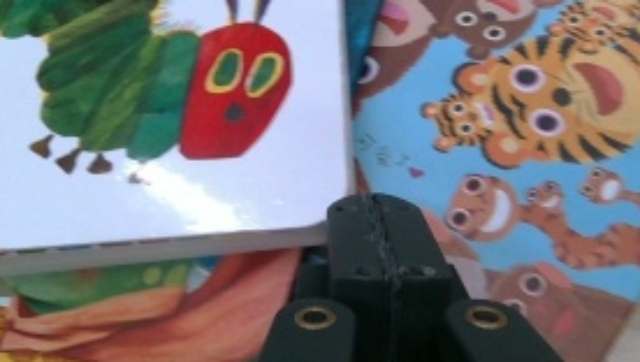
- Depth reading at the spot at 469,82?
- 139 millimetres.
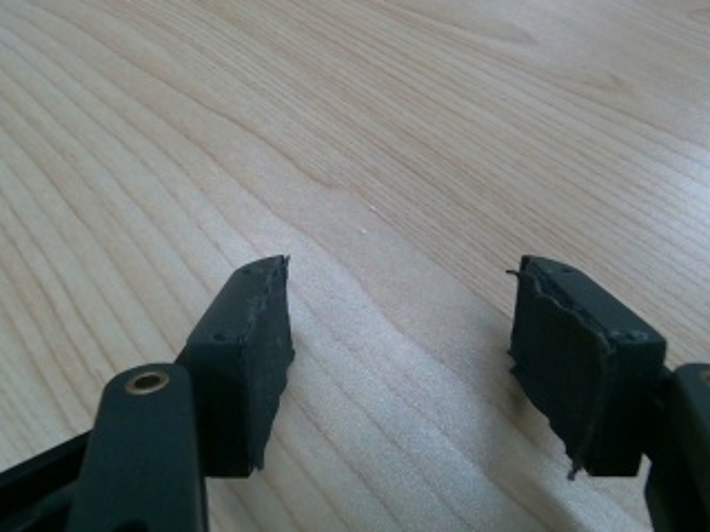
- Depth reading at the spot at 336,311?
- 114 millimetres.
